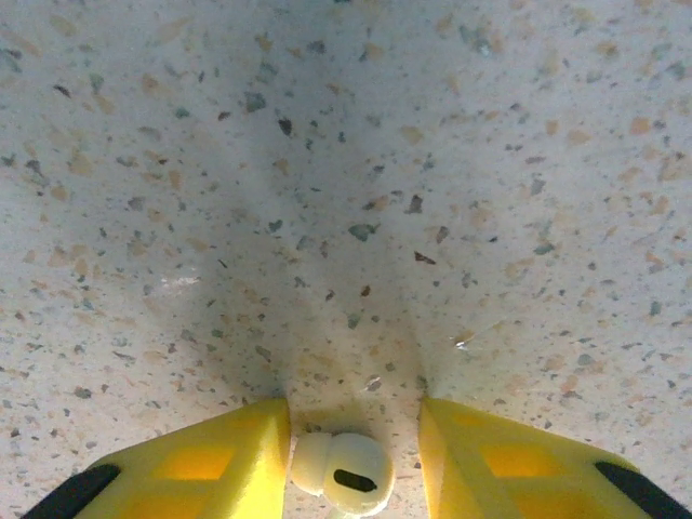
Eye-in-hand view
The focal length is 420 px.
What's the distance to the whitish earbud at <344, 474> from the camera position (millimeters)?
87 mm

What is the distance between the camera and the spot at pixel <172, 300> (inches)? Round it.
3 in

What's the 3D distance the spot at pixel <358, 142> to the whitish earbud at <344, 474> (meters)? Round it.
0.07 m

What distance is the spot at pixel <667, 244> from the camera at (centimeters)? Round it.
7 cm

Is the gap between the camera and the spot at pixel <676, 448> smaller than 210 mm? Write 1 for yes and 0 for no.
1

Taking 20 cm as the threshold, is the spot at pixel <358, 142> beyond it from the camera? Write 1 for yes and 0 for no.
0

